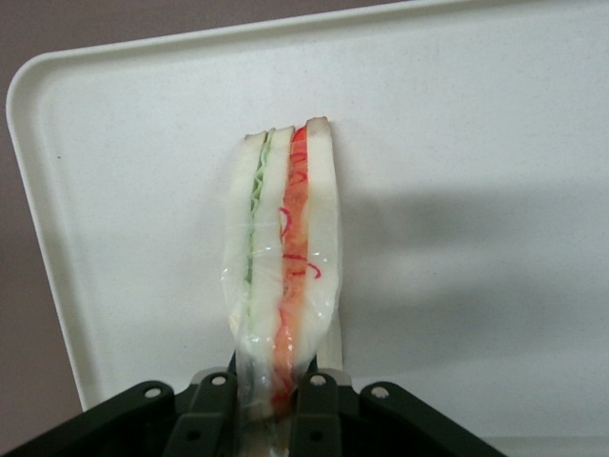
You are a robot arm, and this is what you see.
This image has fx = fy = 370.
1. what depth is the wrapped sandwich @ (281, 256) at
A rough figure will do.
14 centimeters
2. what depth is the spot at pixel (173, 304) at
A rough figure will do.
23 centimeters
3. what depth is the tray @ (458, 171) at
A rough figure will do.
20 centimeters
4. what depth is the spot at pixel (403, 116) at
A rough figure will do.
19 centimeters
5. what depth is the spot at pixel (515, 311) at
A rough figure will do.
21 centimeters
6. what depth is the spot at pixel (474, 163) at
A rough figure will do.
19 centimeters
